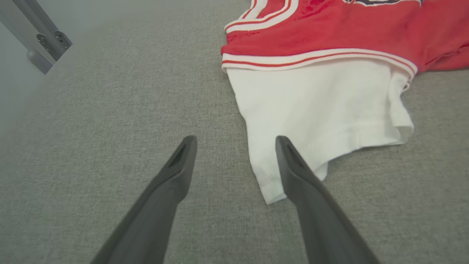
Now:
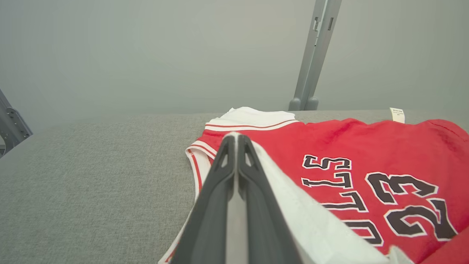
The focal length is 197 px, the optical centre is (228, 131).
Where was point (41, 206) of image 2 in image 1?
[118, 60]
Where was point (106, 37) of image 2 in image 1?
out of view
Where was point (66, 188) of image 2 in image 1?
[135, 47]
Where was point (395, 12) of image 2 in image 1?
out of view
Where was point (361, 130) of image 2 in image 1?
out of view
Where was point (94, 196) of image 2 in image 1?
[162, 47]
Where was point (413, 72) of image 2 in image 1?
out of view
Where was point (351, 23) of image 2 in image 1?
out of view
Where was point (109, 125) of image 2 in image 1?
[156, 8]
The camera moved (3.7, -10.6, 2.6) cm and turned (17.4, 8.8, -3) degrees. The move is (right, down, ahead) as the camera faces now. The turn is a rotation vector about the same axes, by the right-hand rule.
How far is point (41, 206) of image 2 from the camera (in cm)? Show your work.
Same point in image 1: (118, 60)
Lens distortion: too large to triangulate
Depth ≈ 20.9 cm
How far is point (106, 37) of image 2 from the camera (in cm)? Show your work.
Same point in image 1: out of view, so can't triangulate
Depth ≈ 53.7 cm
